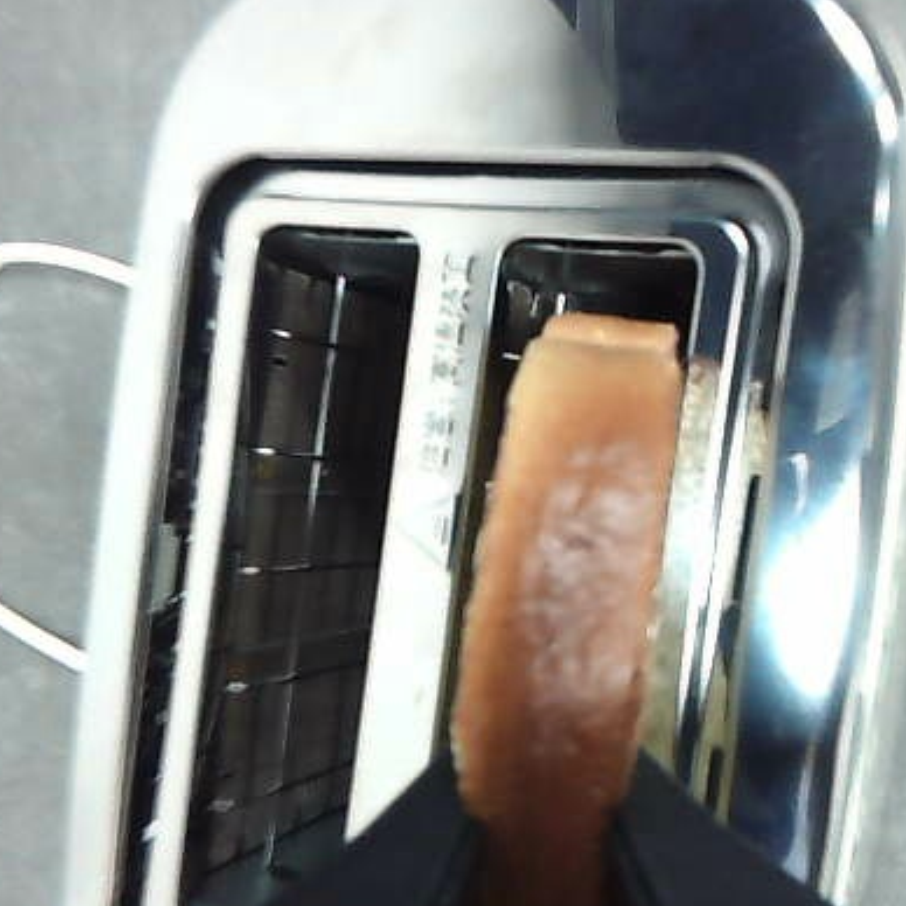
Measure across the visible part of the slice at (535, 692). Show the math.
True size: about 1.7 cm
Edges: (458, 683), (644, 707)
Apparent size = sqrt((644 - 458)^2 + (707 - 683)^2) = 188 px
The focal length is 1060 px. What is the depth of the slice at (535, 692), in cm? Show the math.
Distance = focal length * true size / apparent size = 1060 * 1.7 / 188 = 9.6 cm
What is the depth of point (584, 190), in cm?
18.2
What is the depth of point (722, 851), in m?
0.091
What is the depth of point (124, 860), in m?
0.216
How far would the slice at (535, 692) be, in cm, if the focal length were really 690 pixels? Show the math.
Distance = focal length * true size / apparent size = 690 * 1.7 / 188 = 6.2 cm
